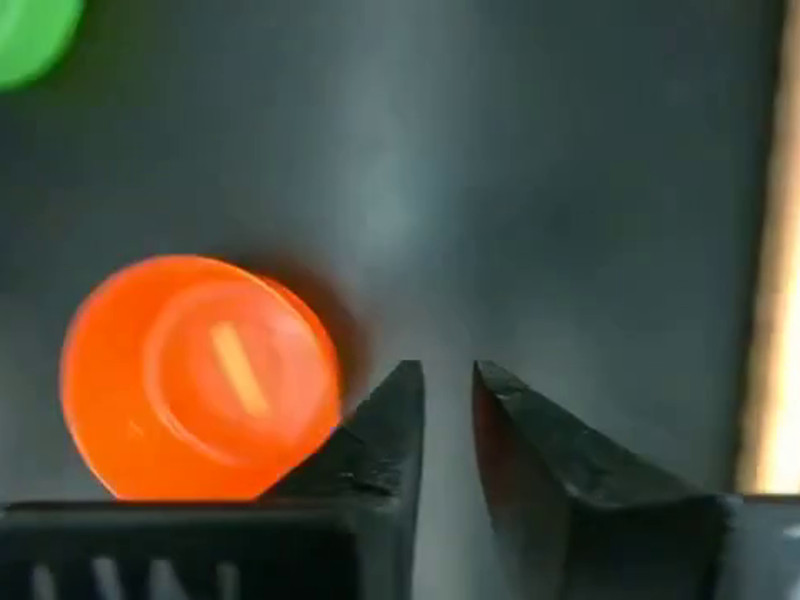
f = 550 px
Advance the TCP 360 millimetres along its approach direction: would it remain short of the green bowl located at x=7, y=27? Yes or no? no
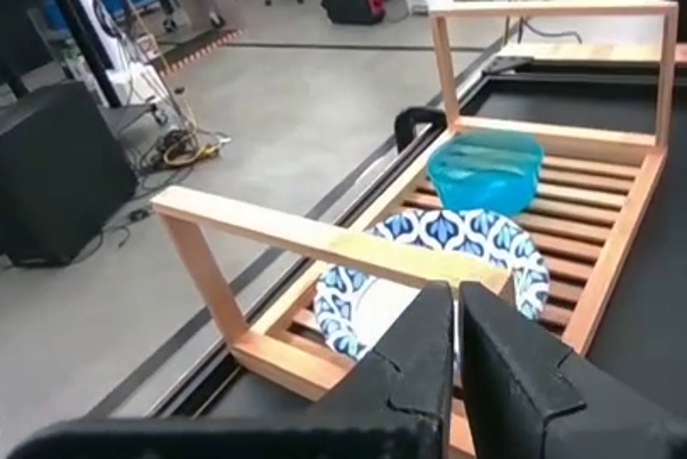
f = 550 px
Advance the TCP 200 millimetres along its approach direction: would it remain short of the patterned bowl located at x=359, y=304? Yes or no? yes
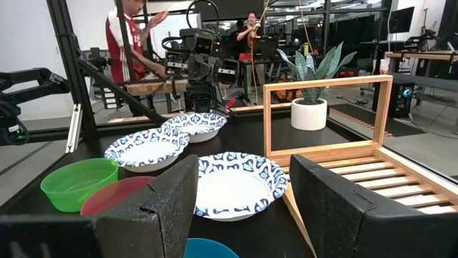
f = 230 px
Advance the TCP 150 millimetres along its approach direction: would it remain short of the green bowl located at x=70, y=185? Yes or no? yes
